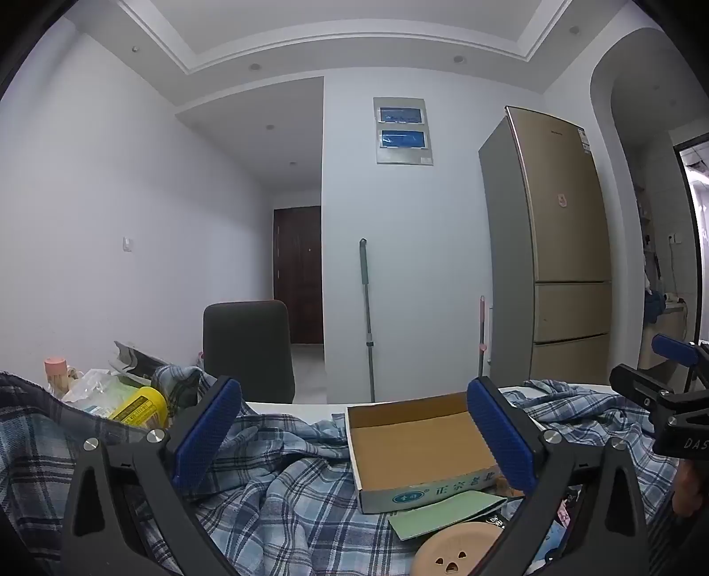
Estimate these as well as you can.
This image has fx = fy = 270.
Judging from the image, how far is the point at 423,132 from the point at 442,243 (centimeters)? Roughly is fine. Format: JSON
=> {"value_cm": 70}
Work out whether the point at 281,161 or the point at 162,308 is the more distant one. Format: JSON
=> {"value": "point at 281,161"}
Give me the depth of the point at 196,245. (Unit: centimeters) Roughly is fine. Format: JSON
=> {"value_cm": 214}
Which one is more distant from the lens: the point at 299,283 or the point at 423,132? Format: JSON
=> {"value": "point at 299,283"}
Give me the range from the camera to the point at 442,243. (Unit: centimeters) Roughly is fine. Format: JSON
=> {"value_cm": 142}
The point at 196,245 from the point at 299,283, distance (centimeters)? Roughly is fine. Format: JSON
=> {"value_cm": 209}
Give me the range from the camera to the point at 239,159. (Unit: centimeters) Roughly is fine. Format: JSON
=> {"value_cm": 271}
